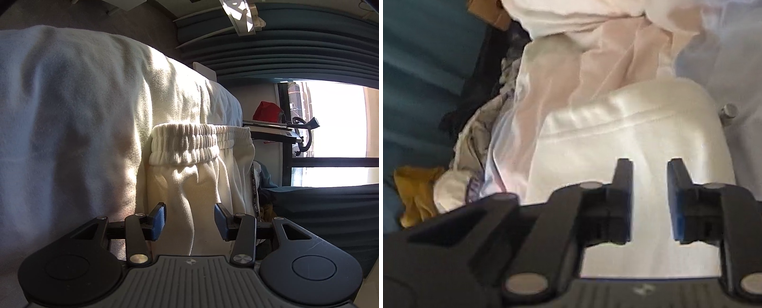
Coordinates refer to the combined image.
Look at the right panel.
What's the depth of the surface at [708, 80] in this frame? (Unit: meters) approx. 0.26m
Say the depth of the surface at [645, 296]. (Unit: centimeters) approx. 6cm
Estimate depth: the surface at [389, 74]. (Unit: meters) approx. 1.49m
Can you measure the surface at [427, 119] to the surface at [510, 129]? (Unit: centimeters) approx. 112cm
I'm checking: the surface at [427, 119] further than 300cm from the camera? no
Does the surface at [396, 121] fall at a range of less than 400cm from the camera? yes
